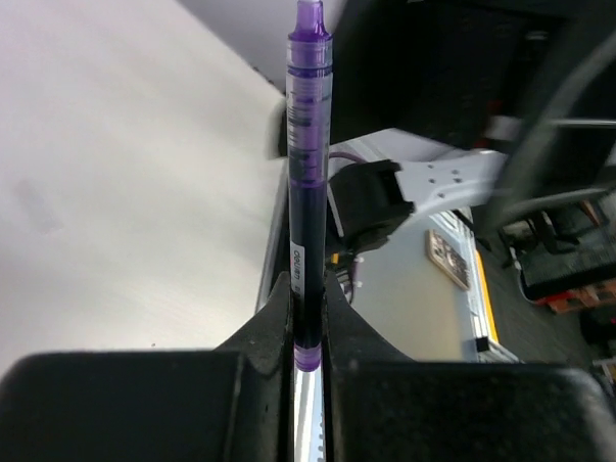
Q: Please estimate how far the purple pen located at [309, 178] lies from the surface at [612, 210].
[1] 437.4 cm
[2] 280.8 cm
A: [1]
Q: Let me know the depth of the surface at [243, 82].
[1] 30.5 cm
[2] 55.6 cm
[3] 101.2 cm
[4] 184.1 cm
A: [2]
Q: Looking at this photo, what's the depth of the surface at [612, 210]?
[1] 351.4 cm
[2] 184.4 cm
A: [1]
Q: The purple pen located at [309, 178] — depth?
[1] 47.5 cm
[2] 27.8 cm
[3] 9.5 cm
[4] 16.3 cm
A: [3]
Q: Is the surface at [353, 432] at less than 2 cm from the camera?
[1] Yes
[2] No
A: [2]
